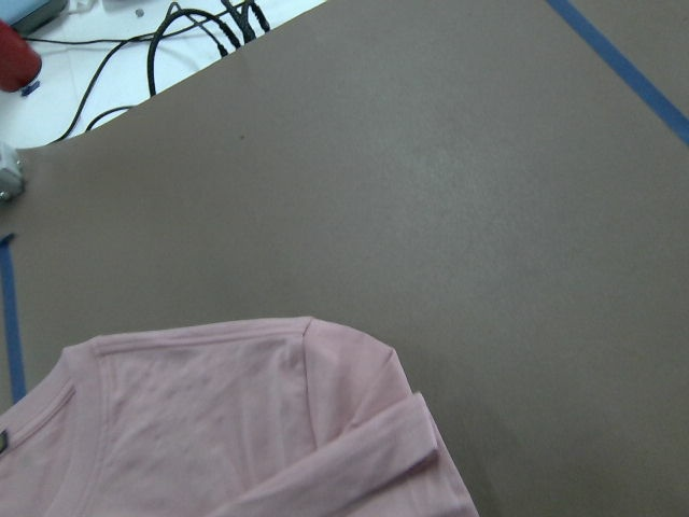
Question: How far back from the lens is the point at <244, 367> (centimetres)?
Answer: ~26.5 cm

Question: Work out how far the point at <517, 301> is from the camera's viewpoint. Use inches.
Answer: ~9.6 in

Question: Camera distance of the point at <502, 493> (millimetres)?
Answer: ~214 mm

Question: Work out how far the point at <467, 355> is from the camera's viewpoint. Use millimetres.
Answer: ~240 mm

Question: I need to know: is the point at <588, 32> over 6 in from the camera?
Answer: Yes

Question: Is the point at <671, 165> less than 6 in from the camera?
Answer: No

